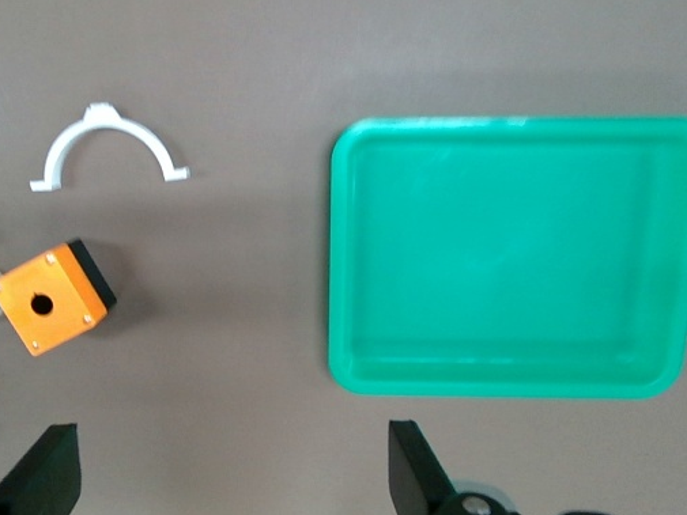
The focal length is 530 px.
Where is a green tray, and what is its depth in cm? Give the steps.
Pixel: (514, 254)
Edges: (514, 118), (514, 396)
Size in the image = 396 - 118 = 278 px
Physical size ≈ 26.4 cm
Depth = focal length × physical size / size in the image = 530 × 26.4 / 278 = 50.3 cm
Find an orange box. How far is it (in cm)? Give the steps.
Pixel: (55, 298)
Edges: (32, 260), (77, 334)
Size in the image = √((77 - 32)² + (334 - 260)²) = 87 px
Physical size ≈ 7.8 cm
Depth = focal length × physical size / size in the image = 530 × 7.8 / 87 = 47.5 cm
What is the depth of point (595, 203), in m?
0.49
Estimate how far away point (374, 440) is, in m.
0.56
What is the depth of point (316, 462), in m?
0.57
